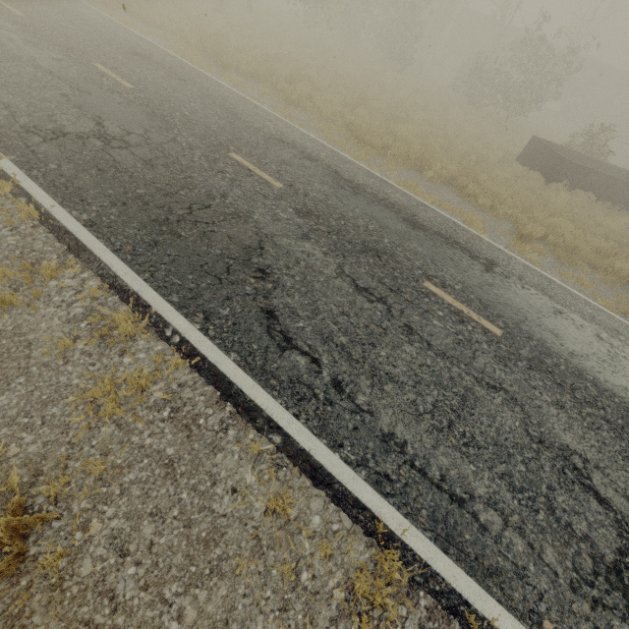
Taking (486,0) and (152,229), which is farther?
(486,0)

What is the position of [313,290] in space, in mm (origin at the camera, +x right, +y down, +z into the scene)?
(-22, -362, 4727)

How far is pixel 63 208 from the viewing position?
4527mm

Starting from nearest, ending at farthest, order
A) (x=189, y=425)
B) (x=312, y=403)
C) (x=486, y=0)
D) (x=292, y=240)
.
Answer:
(x=189, y=425) → (x=312, y=403) → (x=292, y=240) → (x=486, y=0)

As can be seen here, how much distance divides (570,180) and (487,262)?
34.9 ft

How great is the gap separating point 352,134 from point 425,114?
670 cm

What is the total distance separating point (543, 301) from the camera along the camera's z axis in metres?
6.50

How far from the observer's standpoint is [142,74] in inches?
338

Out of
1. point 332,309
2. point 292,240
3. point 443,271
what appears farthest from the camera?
point 443,271

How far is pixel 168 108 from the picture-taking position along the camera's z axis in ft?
24.7

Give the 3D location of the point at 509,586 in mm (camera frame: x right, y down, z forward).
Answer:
(1799, 2506, 2900)

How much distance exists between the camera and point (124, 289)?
3961 mm

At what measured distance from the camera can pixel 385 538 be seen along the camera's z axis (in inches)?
116

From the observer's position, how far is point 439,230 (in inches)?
292

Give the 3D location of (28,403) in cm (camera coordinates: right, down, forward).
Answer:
(-269, 83, 295)

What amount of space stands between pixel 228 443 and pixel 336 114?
12.4 m

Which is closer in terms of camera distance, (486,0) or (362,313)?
(362,313)

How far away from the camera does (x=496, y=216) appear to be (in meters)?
9.57

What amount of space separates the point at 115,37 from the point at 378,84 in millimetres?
13039

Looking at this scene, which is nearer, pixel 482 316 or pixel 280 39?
pixel 482 316

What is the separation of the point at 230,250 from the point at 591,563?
18.6ft

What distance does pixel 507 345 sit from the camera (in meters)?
5.11

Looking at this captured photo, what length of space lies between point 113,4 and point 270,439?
19355mm
